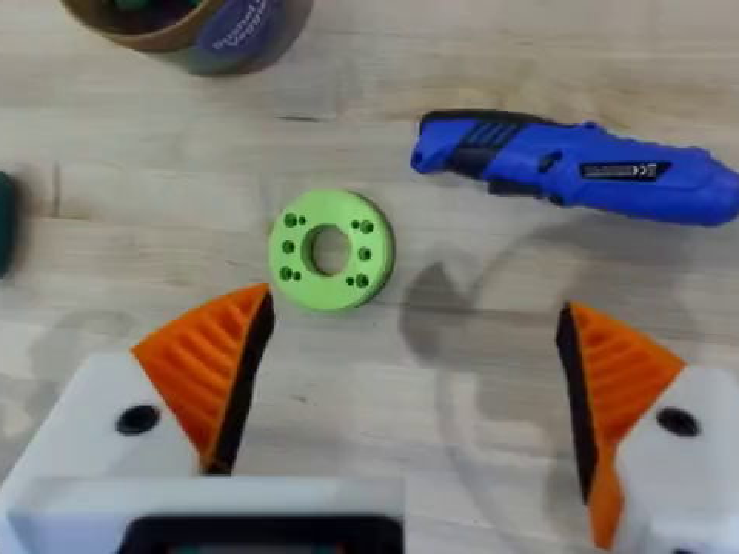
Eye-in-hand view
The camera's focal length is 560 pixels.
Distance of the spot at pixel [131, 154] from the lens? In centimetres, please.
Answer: The depth is 47cm.
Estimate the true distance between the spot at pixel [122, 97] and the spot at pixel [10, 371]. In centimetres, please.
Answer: It comes to 26cm.
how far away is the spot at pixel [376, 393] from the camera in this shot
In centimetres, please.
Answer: It's about 42cm away.
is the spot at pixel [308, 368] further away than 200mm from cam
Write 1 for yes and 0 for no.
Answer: 1
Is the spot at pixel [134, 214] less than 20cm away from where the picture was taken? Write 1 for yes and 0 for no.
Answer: 0
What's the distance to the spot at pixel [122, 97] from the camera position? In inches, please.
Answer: Somewhere near 18in.
